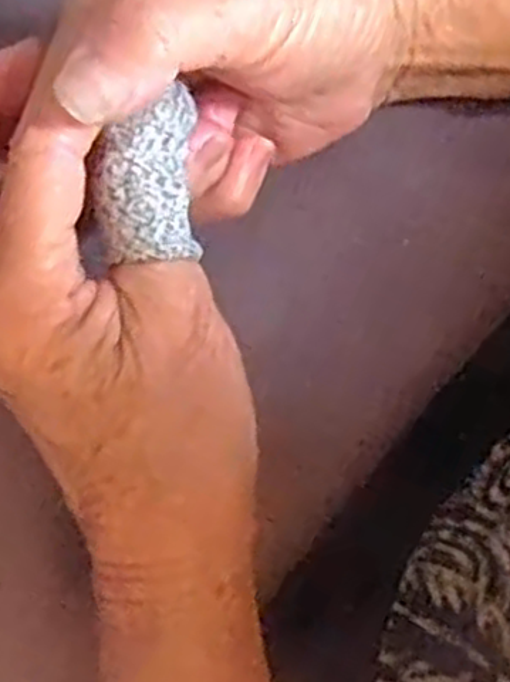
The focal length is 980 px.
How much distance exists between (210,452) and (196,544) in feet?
0.07

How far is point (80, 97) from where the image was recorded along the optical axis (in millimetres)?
207

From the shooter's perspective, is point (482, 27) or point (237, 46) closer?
point (237, 46)

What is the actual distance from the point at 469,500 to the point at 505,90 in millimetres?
137

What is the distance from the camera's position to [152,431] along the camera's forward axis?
0.736ft

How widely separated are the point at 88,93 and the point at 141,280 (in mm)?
46

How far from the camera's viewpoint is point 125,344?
22.5 cm

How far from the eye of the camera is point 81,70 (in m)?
0.21

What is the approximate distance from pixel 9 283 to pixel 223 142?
3.04 inches

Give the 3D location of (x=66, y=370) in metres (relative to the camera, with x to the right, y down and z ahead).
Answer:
(-0.043, 0.007, 0.221)

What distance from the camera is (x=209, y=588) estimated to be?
23.8cm

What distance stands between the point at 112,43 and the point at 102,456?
93 millimetres

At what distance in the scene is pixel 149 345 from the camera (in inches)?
8.89

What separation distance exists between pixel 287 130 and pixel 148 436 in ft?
0.37

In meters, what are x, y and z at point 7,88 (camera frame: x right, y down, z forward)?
(-0.063, -0.065, 0.245)

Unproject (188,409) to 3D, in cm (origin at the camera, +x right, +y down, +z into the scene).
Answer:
(-1.6, 1.6, 22.7)

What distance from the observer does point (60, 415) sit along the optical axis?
0.734 ft

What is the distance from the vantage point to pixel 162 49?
0.21 m

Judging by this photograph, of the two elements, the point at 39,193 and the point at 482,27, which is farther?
the point at 482,27

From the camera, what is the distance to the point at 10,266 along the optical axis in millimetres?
218
